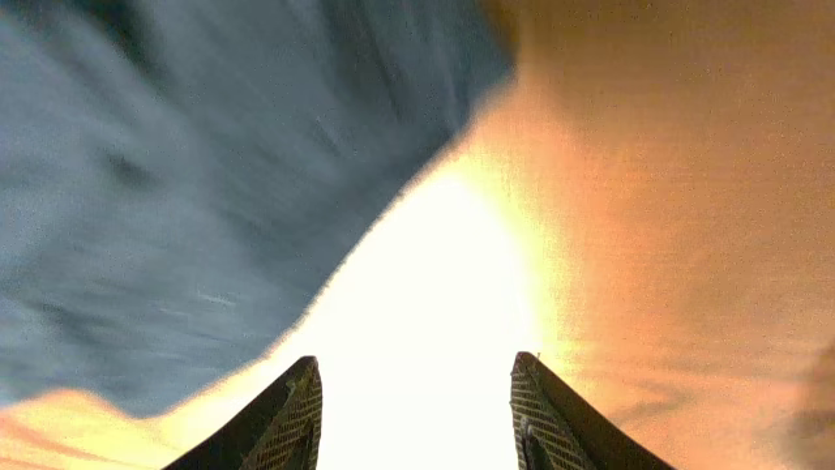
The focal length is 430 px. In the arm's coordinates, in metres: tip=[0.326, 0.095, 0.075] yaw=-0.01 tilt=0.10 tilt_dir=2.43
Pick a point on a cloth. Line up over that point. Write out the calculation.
Cloth: at (222, 124)
Spot straight below the gripper: (431, 240)
Gap right in the image ≈ -0.084 m
Gap up in the image ≈ 0.047 m
Image right, in the arm's axes = (cos(yaw), sin(yaw)) = (cos(-0.01), sin(-0.01)) = (1.000, -0.010)
Image up, in the arm's axes = (-sin(yaw), cos(yaw)) = (0.010, 1.000)
Move = gap right × image right + gap up × image up = -0.084 × (1.000, -0.010) + 0.047 × (0.010, 1.000) = (-0.084, 0.048) m
Goal = tip + move = (0.326, 0.095) + (-0.084, 0.048) = (0.242, 0.143) m
Length of the move = √((-0.084)² + 0.048²) = 0.097 m
Lined up before the move (within 0.02 m)? 0.097 ≥ 0.02, so no
